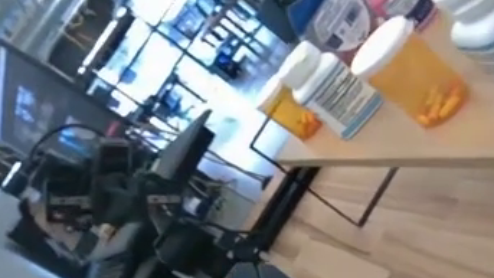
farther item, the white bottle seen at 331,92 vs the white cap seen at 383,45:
the white bottle
